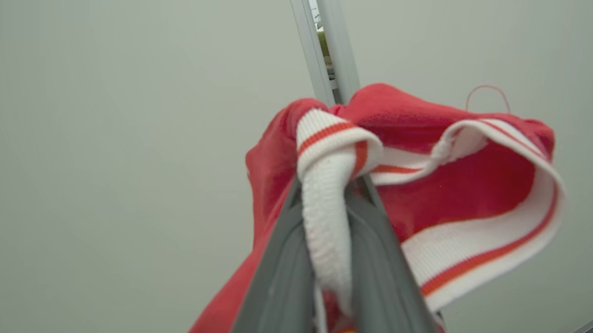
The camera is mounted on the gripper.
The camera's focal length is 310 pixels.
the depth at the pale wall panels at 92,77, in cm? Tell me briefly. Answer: It's 39.1 cm away.
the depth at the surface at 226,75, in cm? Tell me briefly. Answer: It's 40.1 cm away.
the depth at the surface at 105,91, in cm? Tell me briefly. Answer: It's 38.9 cm away.
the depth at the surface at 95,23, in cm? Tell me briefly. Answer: It's 39.2 cm away.
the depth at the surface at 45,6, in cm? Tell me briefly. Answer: It's 39.4 cm away.
